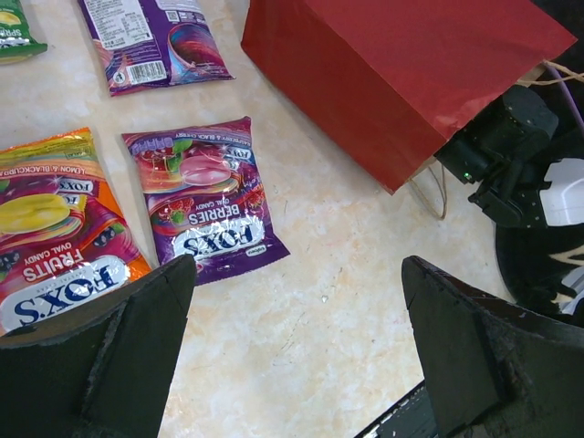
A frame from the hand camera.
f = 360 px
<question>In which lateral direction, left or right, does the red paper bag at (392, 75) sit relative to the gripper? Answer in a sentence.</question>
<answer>With the gripper as reference, the red paper bag at (392, 75) sits to the right.</answer>
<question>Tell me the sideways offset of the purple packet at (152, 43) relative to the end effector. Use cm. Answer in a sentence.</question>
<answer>The left/right gap between the gripper fingers and the purple packet at (152, 43) measures 15.1 cm left.</answer>
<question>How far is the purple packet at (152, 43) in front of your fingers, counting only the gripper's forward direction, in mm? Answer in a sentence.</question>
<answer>The axial distance from the jaws to the purple packet at (152, 43) is 288 mm.</answer>
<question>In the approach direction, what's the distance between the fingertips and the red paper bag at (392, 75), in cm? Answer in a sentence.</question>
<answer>Counting only the direction the gripper points, the red paper bag at (392, 75) is ahead of the jaw tips by 22.1 cm.</answer>
